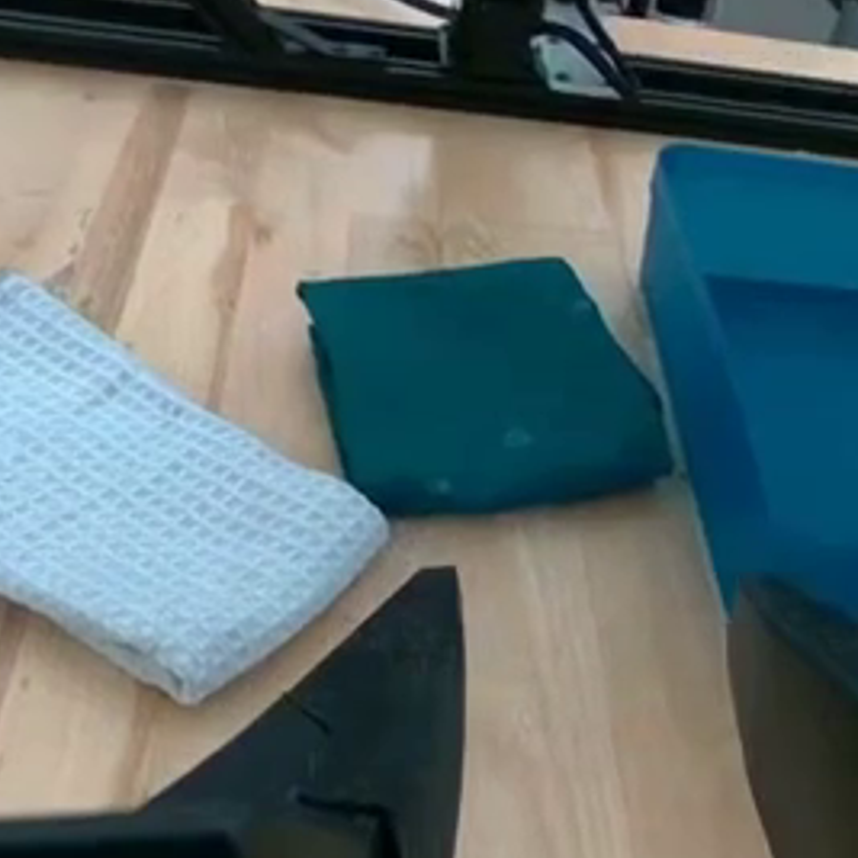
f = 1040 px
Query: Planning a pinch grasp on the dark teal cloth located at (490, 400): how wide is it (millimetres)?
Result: 126
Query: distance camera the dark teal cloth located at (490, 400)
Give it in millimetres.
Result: 411
